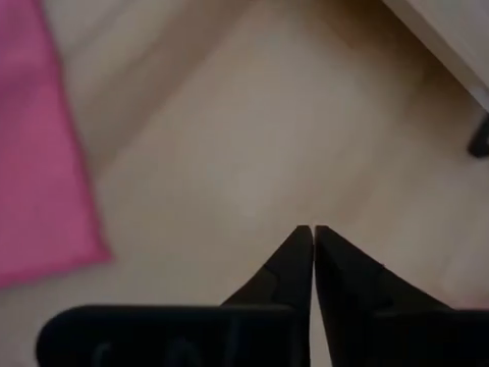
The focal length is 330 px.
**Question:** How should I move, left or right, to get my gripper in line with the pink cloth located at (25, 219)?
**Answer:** left

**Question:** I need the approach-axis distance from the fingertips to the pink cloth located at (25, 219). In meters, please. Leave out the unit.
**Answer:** 0.040

